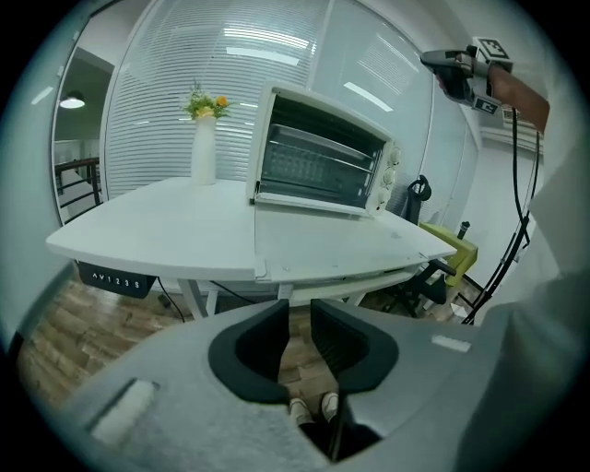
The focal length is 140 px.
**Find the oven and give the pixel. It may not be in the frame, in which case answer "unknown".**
(323, 152)

